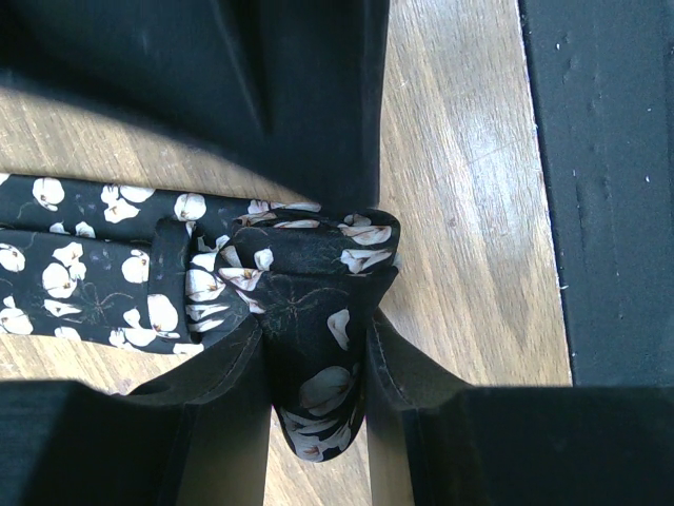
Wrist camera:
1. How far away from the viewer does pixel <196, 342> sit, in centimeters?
~15.6 cm.
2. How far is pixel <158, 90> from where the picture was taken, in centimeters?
~7.1 cm.
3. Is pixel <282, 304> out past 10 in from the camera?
No.
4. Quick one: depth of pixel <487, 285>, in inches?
~6.1 in.
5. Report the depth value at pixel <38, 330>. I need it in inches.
~6.5 in.
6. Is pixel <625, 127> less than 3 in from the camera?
No.
